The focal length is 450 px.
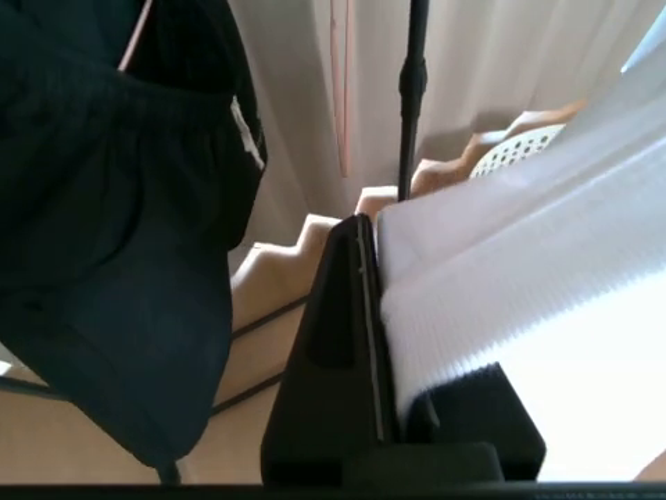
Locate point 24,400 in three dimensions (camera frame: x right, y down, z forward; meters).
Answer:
(-0.872, 0.426, 1.294)

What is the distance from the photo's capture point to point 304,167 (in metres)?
1.130

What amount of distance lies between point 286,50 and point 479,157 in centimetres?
87.1

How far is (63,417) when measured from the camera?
126.2cm

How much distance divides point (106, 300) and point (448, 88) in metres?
0.971

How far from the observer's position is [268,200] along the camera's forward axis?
3.772 feet

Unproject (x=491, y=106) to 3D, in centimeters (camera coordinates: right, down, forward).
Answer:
(43.9, -39.8, 124.5)

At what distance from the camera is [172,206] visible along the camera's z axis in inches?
15.01

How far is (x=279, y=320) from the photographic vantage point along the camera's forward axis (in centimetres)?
130.9

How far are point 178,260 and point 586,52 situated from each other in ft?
4.174

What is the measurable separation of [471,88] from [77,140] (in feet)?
3.359

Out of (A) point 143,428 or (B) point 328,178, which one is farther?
(B) point 328,178

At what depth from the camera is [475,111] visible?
1239 millimetres

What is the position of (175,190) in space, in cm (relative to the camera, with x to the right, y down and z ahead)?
(-13.2, -5.0, 38.3)

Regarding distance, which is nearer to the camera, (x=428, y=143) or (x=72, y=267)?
(x=72, y=267)

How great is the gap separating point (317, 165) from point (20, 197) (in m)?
0.853

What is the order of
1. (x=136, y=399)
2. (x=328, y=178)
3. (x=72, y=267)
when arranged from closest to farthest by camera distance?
(x=72, y=267) < (x=136, y=399) < (x=328, y=178)

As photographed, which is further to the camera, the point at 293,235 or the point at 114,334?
the point at 293,235

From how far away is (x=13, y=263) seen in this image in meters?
0.306

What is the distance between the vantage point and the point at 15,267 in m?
0.307

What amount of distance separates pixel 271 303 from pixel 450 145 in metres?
0.700

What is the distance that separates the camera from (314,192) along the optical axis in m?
1.243

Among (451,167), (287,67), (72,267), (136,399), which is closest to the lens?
(72,267)
